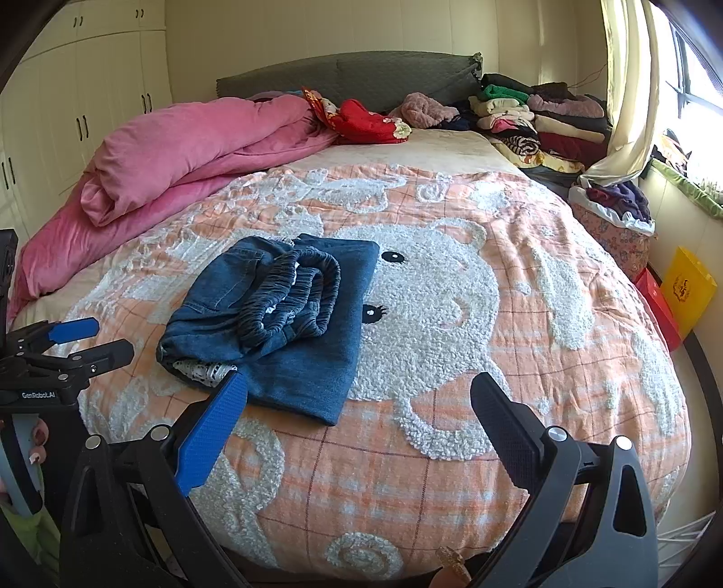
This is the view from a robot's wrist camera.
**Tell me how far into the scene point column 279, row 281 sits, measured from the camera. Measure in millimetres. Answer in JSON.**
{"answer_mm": 242}

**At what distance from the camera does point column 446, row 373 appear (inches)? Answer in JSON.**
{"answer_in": 8.7}

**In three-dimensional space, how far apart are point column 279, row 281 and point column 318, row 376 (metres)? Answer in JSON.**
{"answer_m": 0.091}

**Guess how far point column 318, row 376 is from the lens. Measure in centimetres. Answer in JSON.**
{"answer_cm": 21.5}

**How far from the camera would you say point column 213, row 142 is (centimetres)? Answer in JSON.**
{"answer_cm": 55.5}

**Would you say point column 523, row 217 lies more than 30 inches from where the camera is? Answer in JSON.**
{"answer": false}

